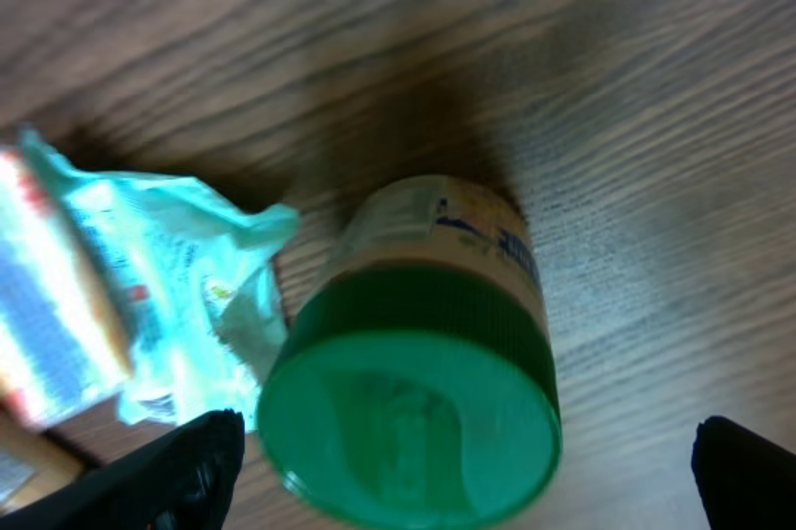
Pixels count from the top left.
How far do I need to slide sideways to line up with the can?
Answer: 1.2 centimeters left to line up with the can.
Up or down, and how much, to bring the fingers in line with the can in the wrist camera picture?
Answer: Nudge it 0.2 centimeters up.
